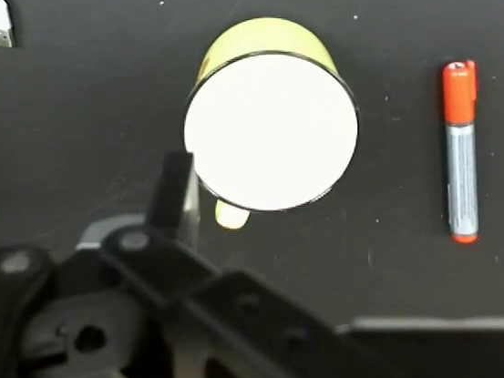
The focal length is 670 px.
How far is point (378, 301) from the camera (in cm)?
51.0
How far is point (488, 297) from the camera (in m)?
0.510
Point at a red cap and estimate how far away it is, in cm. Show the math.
Location: (459, 72)
Endpoints: (459, 61), (459, 124)
Size in the image = 124 - 61 = 63 px
Real size ≈ 4.1 cm
Depth = focal length × real size / size in the image = 670 × 4.1 / 63 = 43.6 cm
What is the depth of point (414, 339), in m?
0.095
